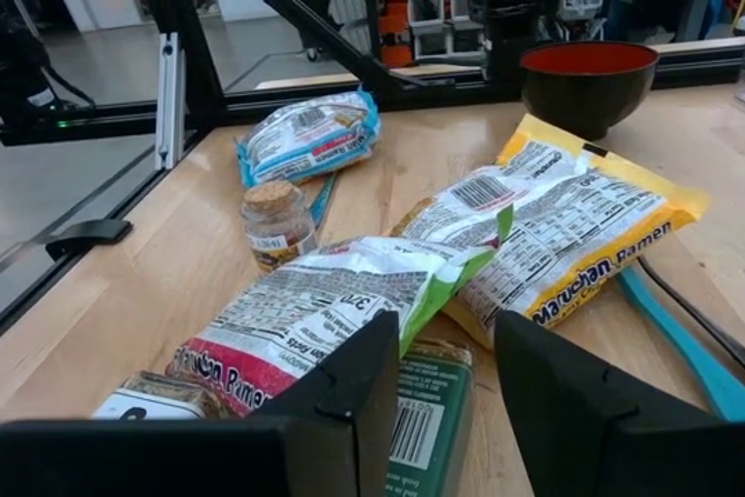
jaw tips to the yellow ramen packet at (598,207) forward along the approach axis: 4.9 in
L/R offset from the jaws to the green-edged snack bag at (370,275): 0.9 in to the left
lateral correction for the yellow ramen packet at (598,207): right
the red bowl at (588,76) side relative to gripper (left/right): right
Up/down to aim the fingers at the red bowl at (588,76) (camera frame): up
